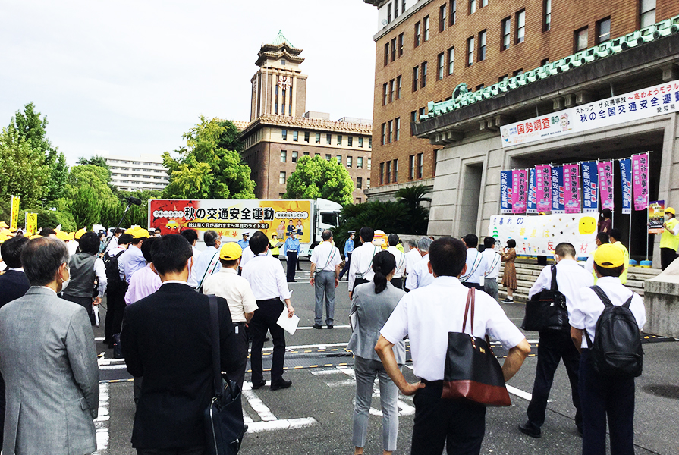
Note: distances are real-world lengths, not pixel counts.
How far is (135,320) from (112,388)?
4339mm

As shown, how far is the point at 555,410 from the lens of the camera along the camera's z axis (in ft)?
20.0

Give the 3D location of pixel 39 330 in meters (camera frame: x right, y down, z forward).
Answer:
(-1.64, 0.56, 2.93)

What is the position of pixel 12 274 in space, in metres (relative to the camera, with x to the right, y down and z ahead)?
(-2.61, 0.38, 4.27)

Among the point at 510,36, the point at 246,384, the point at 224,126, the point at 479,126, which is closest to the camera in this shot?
the point at 246,384

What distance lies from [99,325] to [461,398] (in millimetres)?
10446

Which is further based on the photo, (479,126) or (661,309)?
(479,126)

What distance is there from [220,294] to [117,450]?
69.1 inches

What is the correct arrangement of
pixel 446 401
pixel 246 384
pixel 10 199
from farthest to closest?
pixel 10 199 → pixel 246 384 → pixel 446 401

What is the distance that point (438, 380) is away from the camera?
3105 mm

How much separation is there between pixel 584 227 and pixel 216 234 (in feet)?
37.3

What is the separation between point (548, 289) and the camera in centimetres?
557

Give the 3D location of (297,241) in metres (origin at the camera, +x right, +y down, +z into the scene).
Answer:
(-1.75, 0.58, 22.06)

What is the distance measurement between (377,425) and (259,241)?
2.91 m

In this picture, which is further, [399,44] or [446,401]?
[399,44]

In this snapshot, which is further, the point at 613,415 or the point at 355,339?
the point at 355,339

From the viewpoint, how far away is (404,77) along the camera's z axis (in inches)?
1566

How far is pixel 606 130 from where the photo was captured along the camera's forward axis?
16.7 m

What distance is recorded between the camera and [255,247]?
727 centimetres

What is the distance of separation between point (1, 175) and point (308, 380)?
36752 mm

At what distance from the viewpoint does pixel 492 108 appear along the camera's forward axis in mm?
20984

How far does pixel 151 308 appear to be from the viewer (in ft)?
9.80

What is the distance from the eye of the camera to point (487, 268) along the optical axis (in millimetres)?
10383
